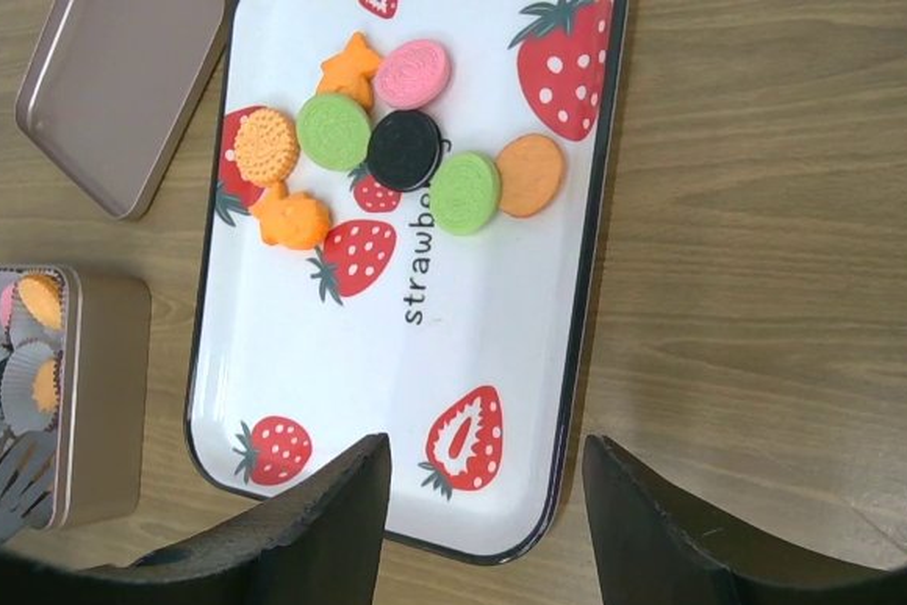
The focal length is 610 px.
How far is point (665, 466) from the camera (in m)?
0.30
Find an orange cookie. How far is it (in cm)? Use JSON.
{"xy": [532, 163], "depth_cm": 31.4}
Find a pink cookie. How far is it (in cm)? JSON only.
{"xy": [413, 74], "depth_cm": 34.1}
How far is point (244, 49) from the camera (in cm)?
39.9
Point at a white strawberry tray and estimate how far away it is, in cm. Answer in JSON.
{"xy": [441, 343], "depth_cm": 34.5}
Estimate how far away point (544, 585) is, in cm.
32.3
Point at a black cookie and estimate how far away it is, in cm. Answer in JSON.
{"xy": [407, 147], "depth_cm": 34.3}
